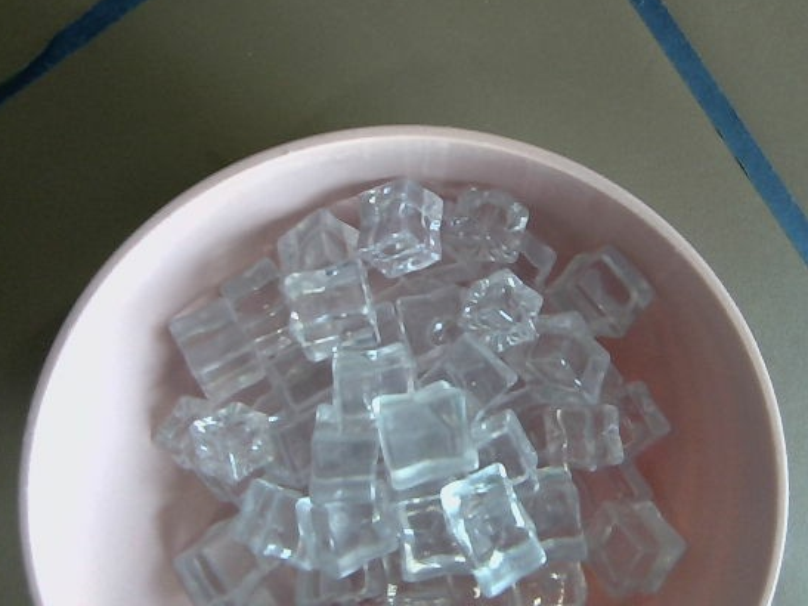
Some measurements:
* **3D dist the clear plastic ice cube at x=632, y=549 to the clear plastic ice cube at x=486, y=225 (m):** 0.116
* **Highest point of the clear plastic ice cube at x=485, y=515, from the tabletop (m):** 0.085
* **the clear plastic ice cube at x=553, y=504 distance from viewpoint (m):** 0.219
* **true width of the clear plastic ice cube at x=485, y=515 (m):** 0.021
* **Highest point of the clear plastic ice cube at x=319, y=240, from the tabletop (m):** 0.057
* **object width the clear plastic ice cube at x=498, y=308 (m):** 0.025
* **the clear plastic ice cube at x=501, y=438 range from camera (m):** 0.213
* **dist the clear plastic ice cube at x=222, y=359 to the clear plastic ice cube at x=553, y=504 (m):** 0.116
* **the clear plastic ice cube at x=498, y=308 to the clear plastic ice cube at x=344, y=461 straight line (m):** 0.067
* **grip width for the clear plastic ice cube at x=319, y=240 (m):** 0.027
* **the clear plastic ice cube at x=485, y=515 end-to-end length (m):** 0.032
